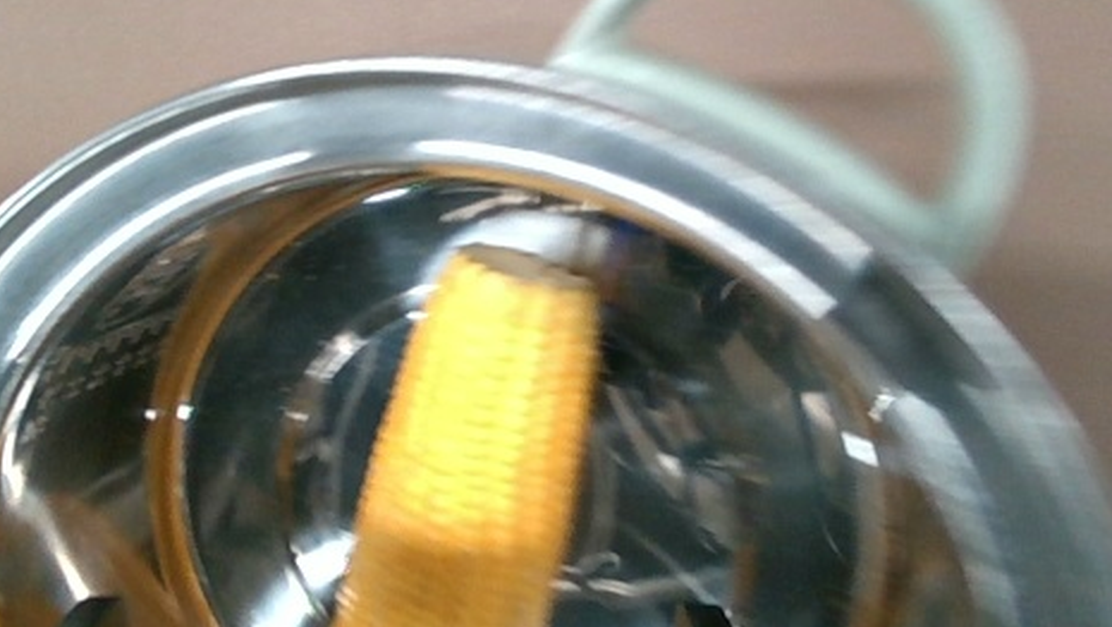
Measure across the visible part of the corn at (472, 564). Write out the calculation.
Real size ≈ 4.2 cm
Edge pixels: (354, 535), (554, 585)
Apparent size = √((554 - 354)² + (585 - 535)²) = 206 px
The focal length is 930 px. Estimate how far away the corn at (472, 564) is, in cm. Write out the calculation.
Distance from the camera = focal length · real size / apparent size = 930 · 4.2 / 206 = 19.0 cm
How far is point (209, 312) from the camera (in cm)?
22.0
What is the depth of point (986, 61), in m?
0.245
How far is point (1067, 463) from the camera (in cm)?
14.0
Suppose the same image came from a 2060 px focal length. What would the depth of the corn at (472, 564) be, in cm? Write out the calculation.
Distance from the camera = focal length · real size / apparent size = 2060 · 4.2 / 206 = 42.0 cm
